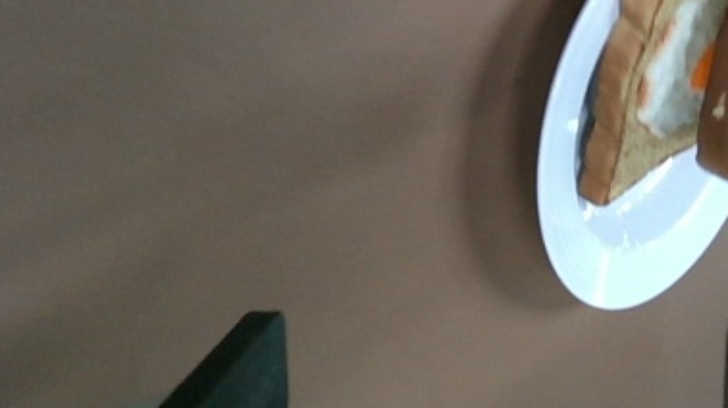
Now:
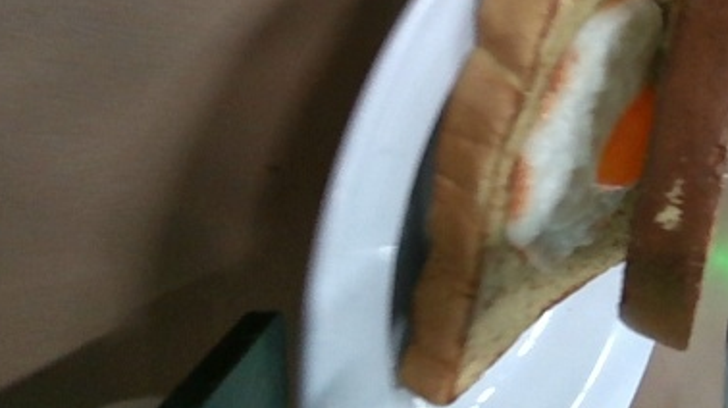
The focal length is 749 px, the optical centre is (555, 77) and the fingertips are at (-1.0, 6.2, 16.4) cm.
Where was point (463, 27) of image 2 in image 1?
[613, 8]
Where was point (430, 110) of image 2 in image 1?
[596, 52]
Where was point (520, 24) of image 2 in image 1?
[643, 9]
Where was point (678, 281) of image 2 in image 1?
[727, 149]
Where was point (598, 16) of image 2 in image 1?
out of view
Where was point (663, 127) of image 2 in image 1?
[717, 64]
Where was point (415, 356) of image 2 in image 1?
[587, 179]
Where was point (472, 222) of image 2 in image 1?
[618, 109]
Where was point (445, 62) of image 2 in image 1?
[606, 25]
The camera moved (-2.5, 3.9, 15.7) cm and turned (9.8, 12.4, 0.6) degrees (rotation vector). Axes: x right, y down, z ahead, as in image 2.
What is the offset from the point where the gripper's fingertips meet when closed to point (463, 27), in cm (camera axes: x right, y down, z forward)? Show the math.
In image 1: (613, 8)
Lens distortion: small
Corrected for the turn = (613, 8) rotated by (-9.8, -12.4, -0.6) degrees = (450, 137)
Shift in y = 137 - 27 = 110 px
Pixels from centre = 137 - 77 = 60 px
Depth = (focal length × move down - pixels from centre × move ahead) / shift = (749 × 3.9 - 60 × 15.7) / 110 = (2921.1 - 942) / 110 = 1979.1 / 110 = 18.0 cm
Right of the camera = (x - centre x) × depth / focal length = (463 - 555) × 18.0 / 749 = -2.2 cm
Down from the camera = (y - centre y) × depth / focal length = (27 - 77) × 18.0 / 749 = -1.2 cm
Offset = (right, down, depth) - fingertips = (-2.2, -1.2, 18.0) - (-1.0, 6.2, 16.4) = (-1.2, -7.4, 1.6) cm
Between the fingers? no
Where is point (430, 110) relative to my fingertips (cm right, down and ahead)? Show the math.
In image 1: (596, 52)
Lens distortion: small
Corrected for the turn = (596, 52) rotated by (-9.8, -12.4, -0.6) degrees = (432, 182)
Shift in y = 182 - 110 = 72 px
Pixels from centre = 182 - 77 = 105 px
Depth = (focal length × move down - pixels from centre × move ahead) / shift = (749 × 3.9 - 105 × 15.7) / 72 = (2921.1 - 1648.5) / 72 = 1272.6 / 72 = 17.7 cm
Right of the camera = (x - centre x) × depth / focal length = (430 - 555) × 17.7 / 749 = -3.0 cm
Down from the camera = (y - centre y) × depth / focal length = (110 - 77) × 17.7 / 749 = 0.8 cm
Offset = (right, down, depth) - fingertips = (-3.0, 0.8, 17.7) - (-1.0, 6.2, 16.4) = (-2.0, -5.4, 1.3) cm
Between the fingers? no
